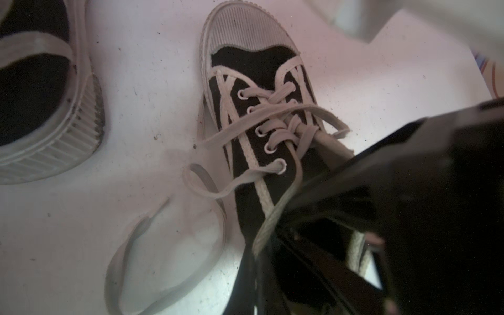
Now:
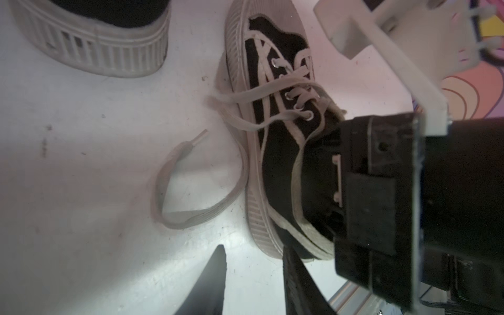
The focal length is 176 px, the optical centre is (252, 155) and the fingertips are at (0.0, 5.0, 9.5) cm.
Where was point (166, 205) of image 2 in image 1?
[126, 294]
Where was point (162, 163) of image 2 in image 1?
[117, 246]
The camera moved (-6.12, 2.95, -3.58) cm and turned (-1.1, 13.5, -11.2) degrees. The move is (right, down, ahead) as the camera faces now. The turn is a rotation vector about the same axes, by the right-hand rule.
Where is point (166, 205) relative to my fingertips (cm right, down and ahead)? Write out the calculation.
Same point in image 1: (126, 294)
Lens distortion: small
With the camera's turn undone = (126, 294) rotated by (1.1, -13.5, 11.2) degrees = (18, 286)
Disparity in x = 18 - 166 = -148 px
Pixels from centre = 18 - 252 = -234 px
Depth = (focal length * move right - pixels from centre * move ahead) / disparity = (176 * (-6.12) - (-234) * (-3.58)) / (-148) = (-1077.12 - 837.72) / (-148) = -1914.84 / (-148) = 12.9 cm
Right of the camera ~ -6.3 cm
Down from the camera ~ 3.5 cm
From the fingertips = (right, down, depth) - fingertips = (-6.3, 3.5, 12.9) - (0.0, 5.0, 9.5) = (-6.3, -1.5, 3.4) cm
Between the fingers? no
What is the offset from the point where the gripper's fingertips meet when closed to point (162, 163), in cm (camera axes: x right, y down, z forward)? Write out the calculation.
Same point in image 1: (117, 246)
Lens distortion: small
With the camera's turn undone = (117, 246) rotated by (1.1, -13.5, 11.2) degrees = (16, 226)
Disparity in x = 16 - 162 = -146 px
Pixels from centre = 16 - 252 = -236 px
Depth = (focal length * move right - pixels from centre * move ahead) / disparity = (176 * (-6.12) - (-236) * (-3.58)) / (-146) = (-1077.12 - 844.88) / (-146) = -1922 / (-146) = 13.2 cm
Right of the camera = (x - centre x) * depth / focal length = (162 - 252) * 13.2 / 176 = -6.8 cm
Down from the camera = (y - centre y) * depth / focal length = (163 - 155) * 13.2 / 176 = 0.6 cm
From the fingertips = (right, down, depth) - fingertips = (-6.8, 0.6, 13.2) - (0.0, 5.0, 9.5) = (-6.8, -4.4, 3.7) cm
Between the fingers? no
